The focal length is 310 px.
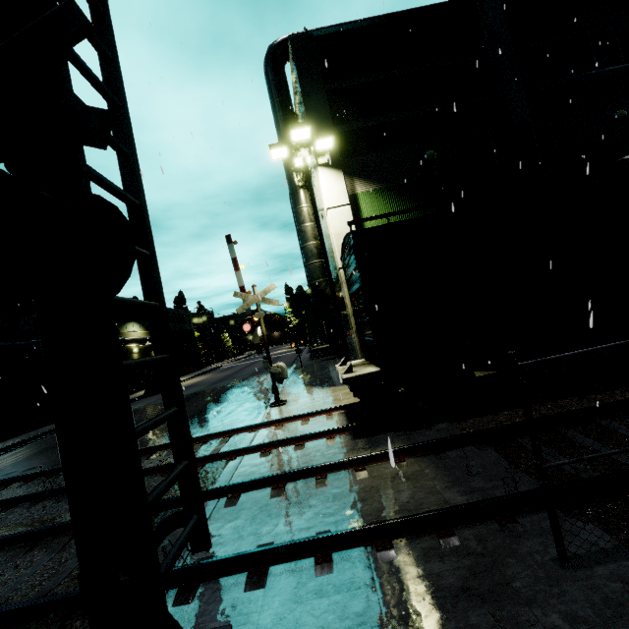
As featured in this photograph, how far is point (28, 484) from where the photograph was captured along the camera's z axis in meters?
10.1

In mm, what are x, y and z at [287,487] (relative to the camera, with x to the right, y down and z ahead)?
(-502, 3219, 5836)

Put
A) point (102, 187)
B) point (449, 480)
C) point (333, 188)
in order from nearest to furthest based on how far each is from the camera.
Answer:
point (102, 187) < point (449, 480) < point (333, 188)

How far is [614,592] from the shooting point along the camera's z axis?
8.93 feet

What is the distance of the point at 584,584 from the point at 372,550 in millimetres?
2025

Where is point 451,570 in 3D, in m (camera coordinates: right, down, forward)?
(1.43, 2.68, 3.29)

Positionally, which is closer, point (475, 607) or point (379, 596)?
point (475, 607)

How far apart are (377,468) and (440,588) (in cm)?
274

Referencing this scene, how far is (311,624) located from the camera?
9.91 ft

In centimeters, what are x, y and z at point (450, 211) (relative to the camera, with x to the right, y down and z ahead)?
(332, -251, 768)

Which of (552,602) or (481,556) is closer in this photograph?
(552,602)

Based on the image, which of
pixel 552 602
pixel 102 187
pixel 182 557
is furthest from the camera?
pixel 182 557

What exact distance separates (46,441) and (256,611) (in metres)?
21.0

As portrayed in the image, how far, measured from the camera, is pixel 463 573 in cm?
322

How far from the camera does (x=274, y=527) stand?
4.70 meters

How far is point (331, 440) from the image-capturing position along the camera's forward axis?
766 cm

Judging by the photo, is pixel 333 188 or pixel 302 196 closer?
pixel 333 188

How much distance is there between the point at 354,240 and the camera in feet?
25.1

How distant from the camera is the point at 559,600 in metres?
2.75

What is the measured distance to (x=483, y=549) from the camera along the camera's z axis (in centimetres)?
347

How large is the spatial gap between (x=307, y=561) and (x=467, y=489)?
2.49m

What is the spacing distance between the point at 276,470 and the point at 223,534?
6.55ft

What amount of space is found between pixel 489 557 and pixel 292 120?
15.7 meters
